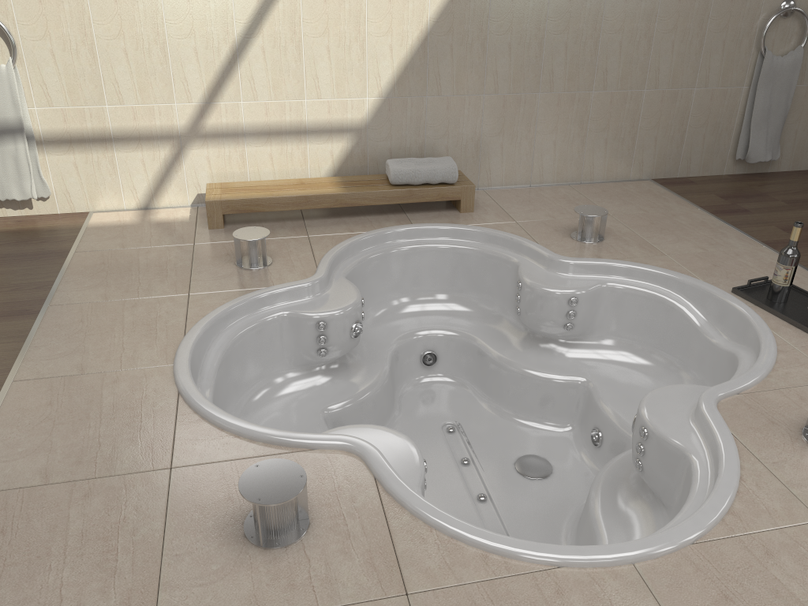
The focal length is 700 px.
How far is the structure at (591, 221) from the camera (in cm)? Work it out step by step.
Opposite edges: (589, 205), (589, 243)
Physical size ≈ 17.4 cm
Size in pixels = 243 - 205 = 38 px
Distance = focal length * physical size / size in pixels = 700 * 17.4 / 38 = 320.5 cm
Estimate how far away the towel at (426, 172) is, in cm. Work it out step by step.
Opposite edges: (385, 171), (457, 169)
Physical size ≈ 35.9 cm
Size in pixels = sqrt((457 - 385)^2 + (171 - 169)^2) = 72 px
Distance = focal length * physical size / size in pixels = 700 * 35.9 / 72 = 349.0 cm
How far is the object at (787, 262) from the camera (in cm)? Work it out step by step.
Opposite edges: (800, 221), (775, 302)
Physical size ≈ 31.3 cm
Size in pixels = sqrt((800 - 775)^2 + (302 - 221)^2) = 85 px
Distance = focal length * physical size / size in pixels = 700 * 31.3 / 85 = 257.8 cm
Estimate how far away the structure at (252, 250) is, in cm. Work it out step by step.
Opposite edges: (253, 226), (253, 269)
Physical size ≈ 17.8 cm
Size in pixels = 269 - 226 = 43 px
Distance = focal length * physical size / size in pixels = 700 * 17.8 / 43 = 289.8 cm
